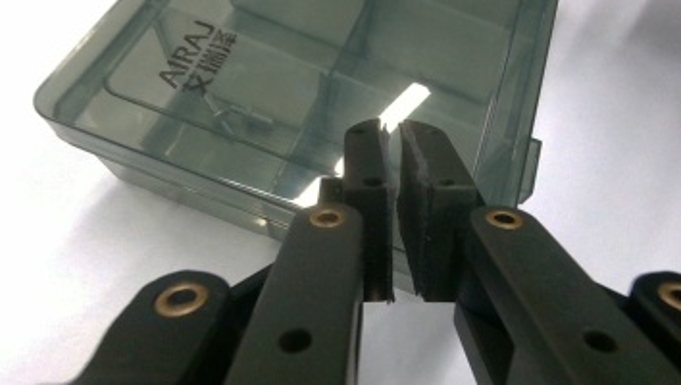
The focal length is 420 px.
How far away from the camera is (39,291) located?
141 millimetres

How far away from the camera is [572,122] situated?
0.193m

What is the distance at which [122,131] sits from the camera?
0.167 meters

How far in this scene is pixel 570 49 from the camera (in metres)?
0.213

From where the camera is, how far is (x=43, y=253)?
5.75 inches

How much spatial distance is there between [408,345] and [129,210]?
110 millimetres

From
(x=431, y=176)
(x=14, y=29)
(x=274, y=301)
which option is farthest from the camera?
(x=14, y=29)

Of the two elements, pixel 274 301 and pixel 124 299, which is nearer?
pixel 274 301

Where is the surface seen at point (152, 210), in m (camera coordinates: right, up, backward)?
(-0.067, -0.007, -0.155)

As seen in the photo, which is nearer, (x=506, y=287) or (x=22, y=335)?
(x=506, y=287)

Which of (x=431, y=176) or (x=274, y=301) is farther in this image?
(x=431, y=176)

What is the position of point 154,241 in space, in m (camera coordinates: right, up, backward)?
(-0.065, -0.017, -0.151)

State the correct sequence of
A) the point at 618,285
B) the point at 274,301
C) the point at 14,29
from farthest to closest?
1. the point at 14,29
2. the point at 618,285
3. the point at 274,301

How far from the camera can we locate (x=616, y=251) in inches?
6.57

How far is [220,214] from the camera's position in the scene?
153 mm

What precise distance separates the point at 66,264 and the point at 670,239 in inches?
9.35

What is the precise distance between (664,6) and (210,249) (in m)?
0.286

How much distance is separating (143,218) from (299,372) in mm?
124

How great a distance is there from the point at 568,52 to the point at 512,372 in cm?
20.4

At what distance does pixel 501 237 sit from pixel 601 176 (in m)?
0.143

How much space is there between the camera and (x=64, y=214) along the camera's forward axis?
15.2 centimetres

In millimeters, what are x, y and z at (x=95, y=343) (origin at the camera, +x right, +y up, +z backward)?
(-77, -48, -136)

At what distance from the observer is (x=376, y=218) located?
0.088 meters
